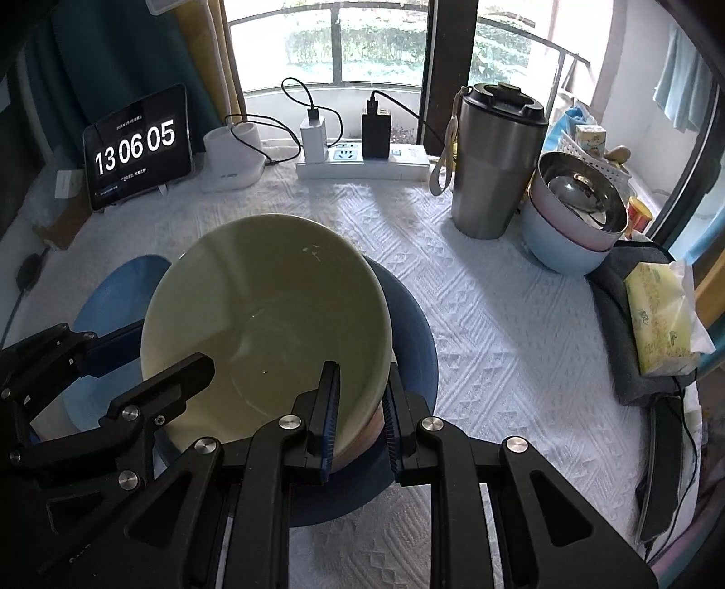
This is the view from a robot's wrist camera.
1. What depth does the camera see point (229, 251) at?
It's roughly 0.137 m from the lens.
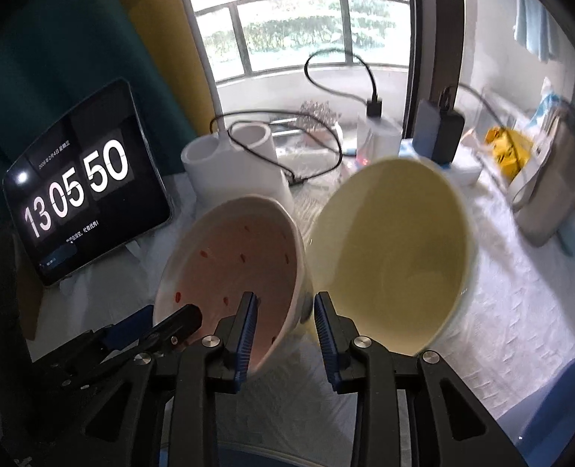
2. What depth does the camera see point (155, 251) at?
It's roughly 0.219 m from the lens.
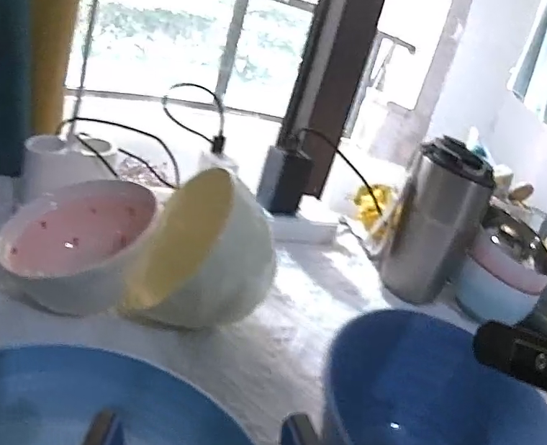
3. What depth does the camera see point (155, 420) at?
It's roughly 0.210 m from the lens.
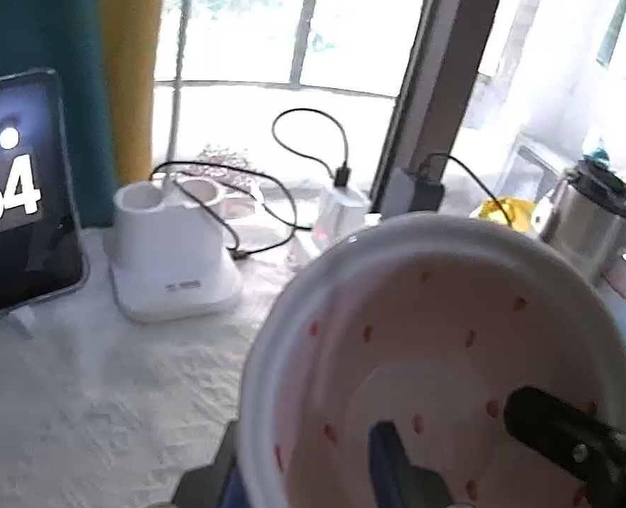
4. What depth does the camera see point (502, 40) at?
It's roughly 1.917 m from the lens.
